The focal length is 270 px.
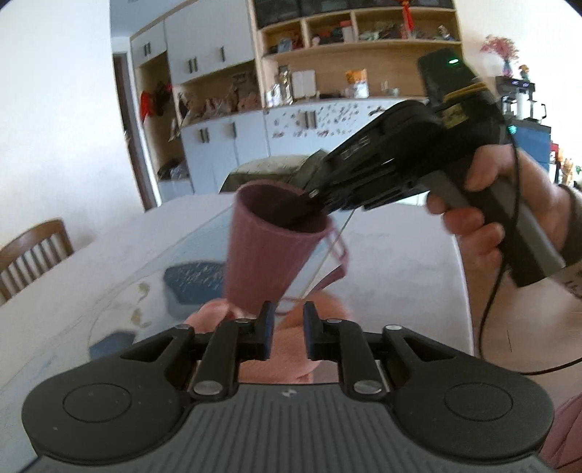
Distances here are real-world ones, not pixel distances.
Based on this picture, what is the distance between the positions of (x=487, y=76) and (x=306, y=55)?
1.554 meters

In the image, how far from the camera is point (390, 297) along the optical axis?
29.3 centimetres

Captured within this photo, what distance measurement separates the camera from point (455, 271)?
0.310 metres

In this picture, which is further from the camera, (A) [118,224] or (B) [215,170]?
(B) [215,170]

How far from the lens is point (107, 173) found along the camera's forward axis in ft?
3.799

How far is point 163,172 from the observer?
2.898 metres

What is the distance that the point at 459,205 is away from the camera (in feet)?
0.500

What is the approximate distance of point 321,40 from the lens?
1.772 m

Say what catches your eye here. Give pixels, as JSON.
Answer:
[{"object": "pink felt cone-shaped holder", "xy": [262, 247]}]

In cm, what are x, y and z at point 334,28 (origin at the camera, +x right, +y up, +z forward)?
(36.9, 174.2, 169.7)

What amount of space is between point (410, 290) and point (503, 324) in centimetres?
125.2

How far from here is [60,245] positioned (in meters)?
0.918

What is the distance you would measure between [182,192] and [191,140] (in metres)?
0.650

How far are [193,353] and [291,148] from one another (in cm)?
219.5

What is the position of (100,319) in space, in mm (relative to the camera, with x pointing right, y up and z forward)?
(-264, -108, 304)

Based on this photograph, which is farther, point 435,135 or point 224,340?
point 435,135

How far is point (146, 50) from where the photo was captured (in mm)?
2121

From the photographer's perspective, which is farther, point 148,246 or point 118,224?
point 118,224
